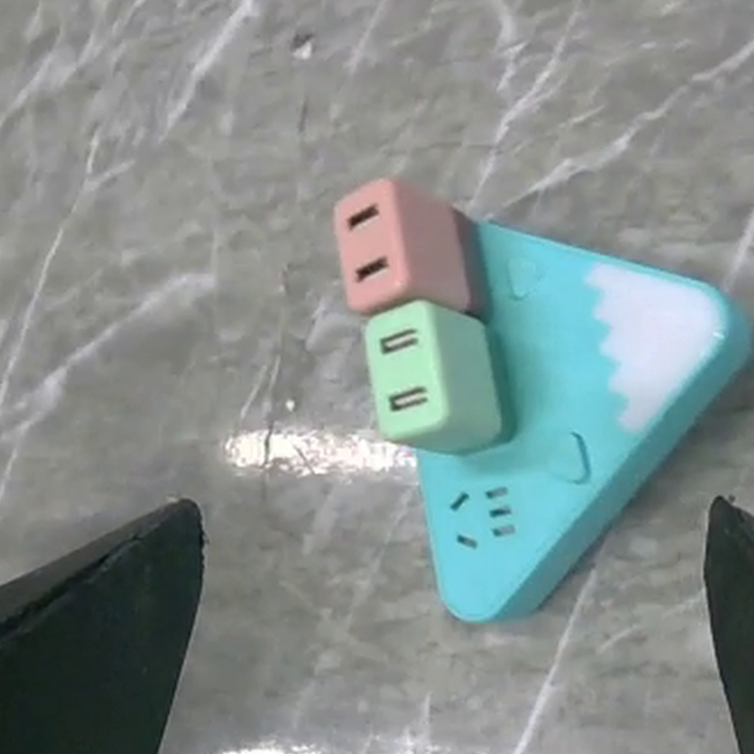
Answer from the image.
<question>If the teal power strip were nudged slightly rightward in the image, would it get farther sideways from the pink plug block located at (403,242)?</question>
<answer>Yes.</answer>
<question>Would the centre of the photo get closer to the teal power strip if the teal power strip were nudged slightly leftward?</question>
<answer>Yes.</answer>
